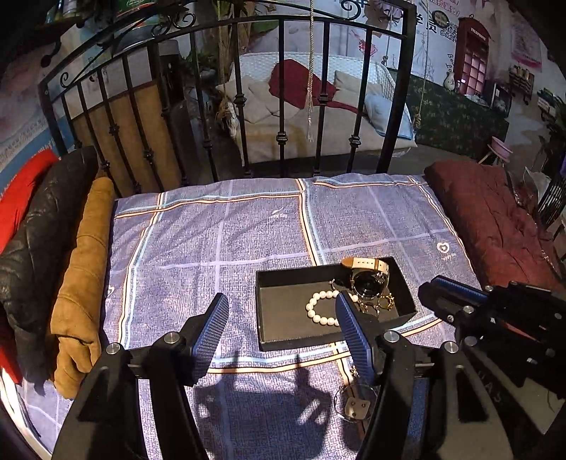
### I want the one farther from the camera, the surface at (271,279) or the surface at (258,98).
The surface at (258,98).

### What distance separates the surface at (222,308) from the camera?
About 11.0 cm.

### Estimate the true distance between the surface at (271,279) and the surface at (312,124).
About 106.7 cm.

